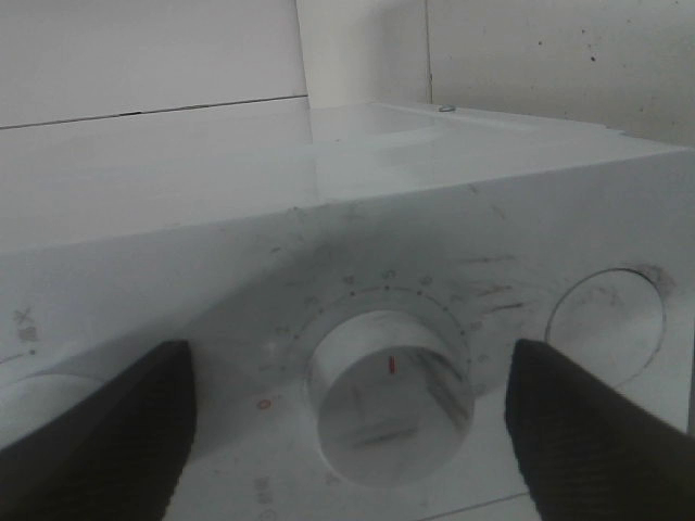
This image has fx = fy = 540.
For this image, is the white knob at [391, 395] less than 0.06 metres away from the camera?
Answer: no
I need to know which is nearer the camera, pixel [585, 287] or pixel [160, 264]. Use a full sentence.
Answer: Pixel [585, 287] and pixel [160, 264] differ in depth, and the closer of them is pixel [160, 264].
How far would I have to move to get from pixel [557, 281] to the white knob at [391, 395] in a straight line, in metres? Use a full sentence.
Answer: The actual distance between pixel [557, 281] and the white knob at [391, 395] is close to 0.054 metres.
Estimate how far from the lens pixel [89, 342] is. Answer in metres. Use a full sentence.
Answer: The depth of pixel [89, 342] is 0.119 metres.
From this vantage point, how far off is pixel [66, 382], in metres? Use a full sentence.
Answer: Relative to the camera, pixel [66, 382] sits at a depth of 0.115 metres.
Distance from camera to pixel [112, 79]: does it exceed 0.34 metres?
Answer: yes
How far back from the lens is pixel [557, 281], in metres? Use a full sentence.
Answer: The camera's distance to pixel [557, 281] comes out to 0.139 metres.
